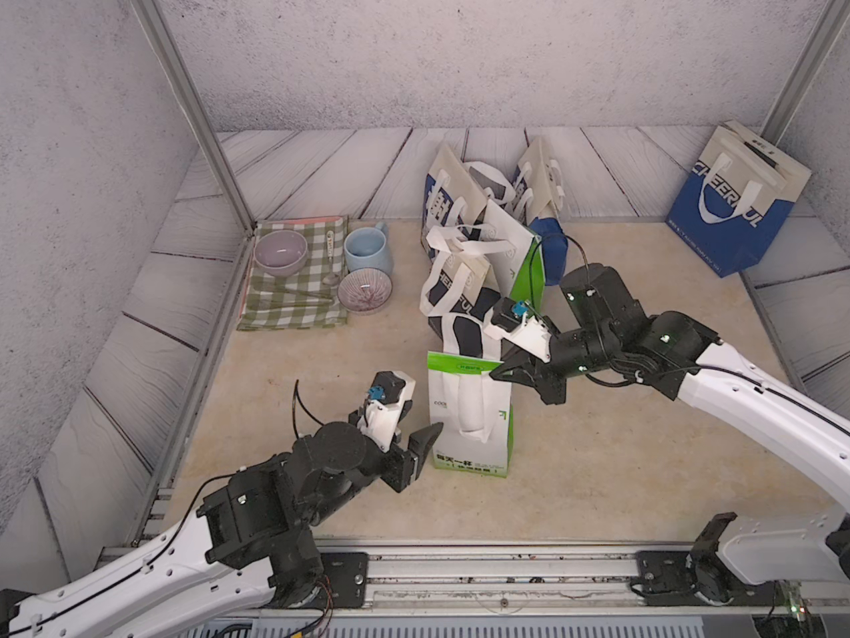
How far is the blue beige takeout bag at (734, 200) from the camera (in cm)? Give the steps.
Opposite edges: (699, 261), (768, 139)
Real size ≈ 29.0 cm
Size in the image = √((768 − 699)² + (261 − 139)²) = 140 px
Focal length ≈ 500 px
Distance from the camera = focal length × real size ÷ size in the image = 500 × 29.0 ÷ 140 = 103.6 cm
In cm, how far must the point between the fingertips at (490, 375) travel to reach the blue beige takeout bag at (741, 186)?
66.7
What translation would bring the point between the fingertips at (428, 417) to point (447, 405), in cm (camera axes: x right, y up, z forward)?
2.7, 1.7, 0.0
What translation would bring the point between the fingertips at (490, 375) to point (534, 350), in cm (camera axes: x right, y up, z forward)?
5.0, 4.9, -8.0
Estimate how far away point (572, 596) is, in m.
0.736
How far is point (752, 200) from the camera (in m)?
0.976
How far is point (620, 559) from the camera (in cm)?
77.6
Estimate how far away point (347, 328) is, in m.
1.042
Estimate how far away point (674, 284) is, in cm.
111.6
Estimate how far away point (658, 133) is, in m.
1.089
